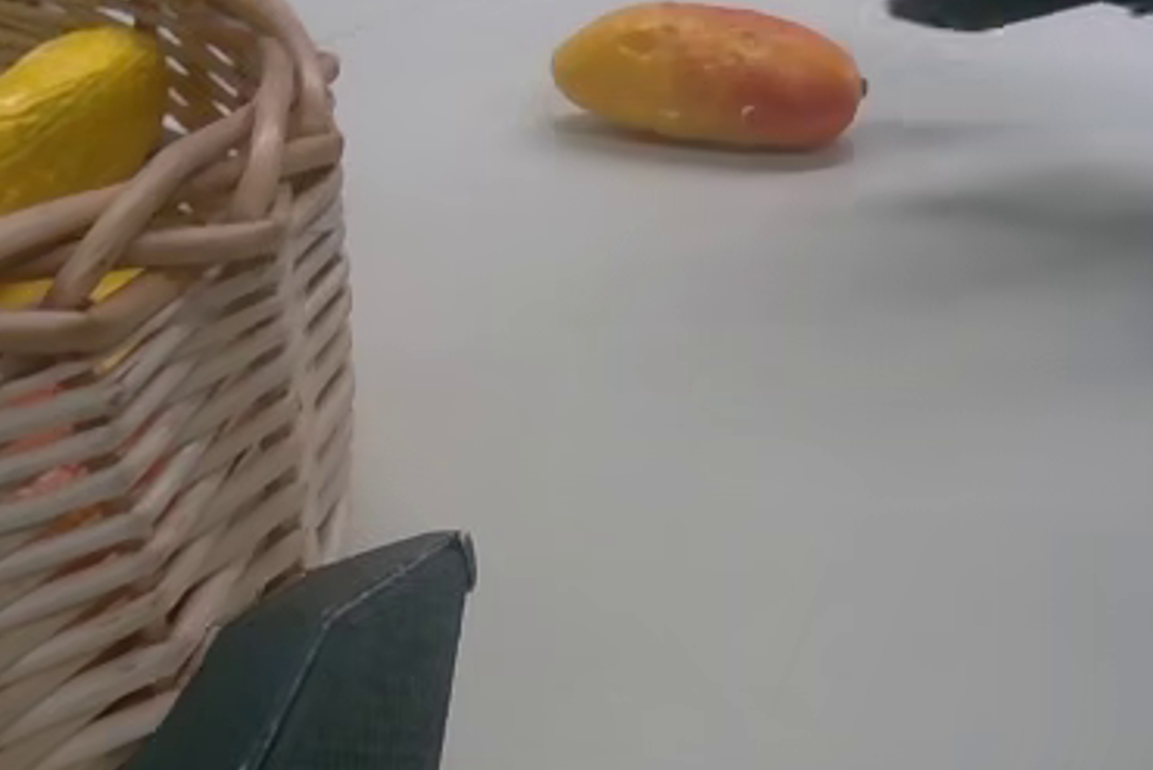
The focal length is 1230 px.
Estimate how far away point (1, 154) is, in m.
0.19
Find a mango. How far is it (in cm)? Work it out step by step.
Position in the image: (708, 73)
Endpoints: (556, 56), (866, 93)
Size in pixels = √((866 − 556)² + (93 − 56)²) = 312 px
Real size ≈ 10.7 cm
Distance from the camera = focal length × real size ÷ size in pixels = 1230 × 10.7 ÷ 312 = 42.2 cm
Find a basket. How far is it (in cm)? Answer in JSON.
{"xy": [23, 506], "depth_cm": 13.8}
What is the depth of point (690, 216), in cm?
39.1
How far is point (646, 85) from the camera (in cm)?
41.5
